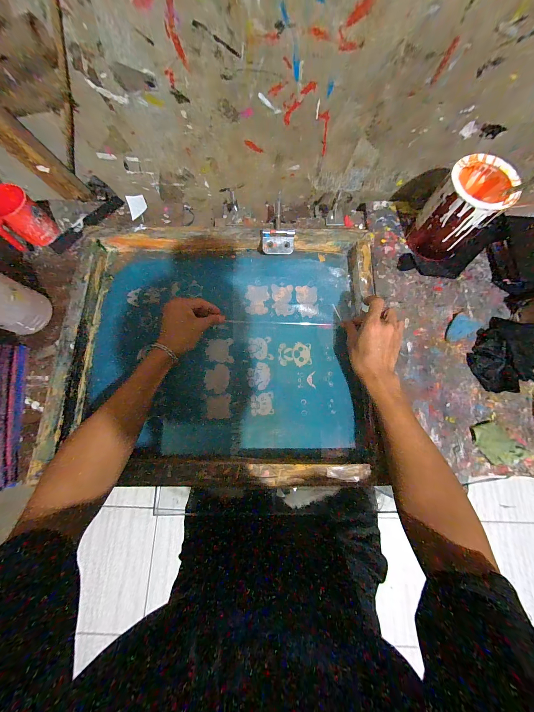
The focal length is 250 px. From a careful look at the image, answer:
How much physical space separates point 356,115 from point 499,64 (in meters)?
0.18

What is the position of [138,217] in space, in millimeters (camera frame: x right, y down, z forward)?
(-268, -289, 514)

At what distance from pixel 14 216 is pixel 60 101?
0.663 ft

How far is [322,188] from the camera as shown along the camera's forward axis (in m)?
0.53

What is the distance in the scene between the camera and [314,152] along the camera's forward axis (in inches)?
17.94

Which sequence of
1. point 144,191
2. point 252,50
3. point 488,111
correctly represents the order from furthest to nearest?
point 144,191, point 488,111, point 252,50

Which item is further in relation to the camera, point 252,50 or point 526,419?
point 526,419

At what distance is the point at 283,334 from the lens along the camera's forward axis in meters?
0.46

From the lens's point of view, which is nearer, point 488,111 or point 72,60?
point 72,60

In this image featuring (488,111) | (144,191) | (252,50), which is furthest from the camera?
(144,191)

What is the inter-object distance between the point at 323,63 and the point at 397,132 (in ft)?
0.54

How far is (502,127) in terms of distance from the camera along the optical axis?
1.315 ft

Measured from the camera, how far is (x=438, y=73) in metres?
0.34

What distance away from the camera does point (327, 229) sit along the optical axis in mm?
478

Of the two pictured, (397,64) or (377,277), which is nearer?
(397,64)

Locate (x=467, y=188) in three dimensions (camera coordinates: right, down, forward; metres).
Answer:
(0.363, -0.304, 0.447)

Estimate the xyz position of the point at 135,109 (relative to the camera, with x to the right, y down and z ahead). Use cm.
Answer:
(-21.4, -40.1, 39.9)

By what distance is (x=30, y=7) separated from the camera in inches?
11.87

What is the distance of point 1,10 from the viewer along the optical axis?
29.7cm

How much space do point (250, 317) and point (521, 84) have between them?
0.52 metres

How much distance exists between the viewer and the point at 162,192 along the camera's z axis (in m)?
0.54

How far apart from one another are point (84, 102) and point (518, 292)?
82.5 centimetres

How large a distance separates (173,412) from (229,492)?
0.508 feet
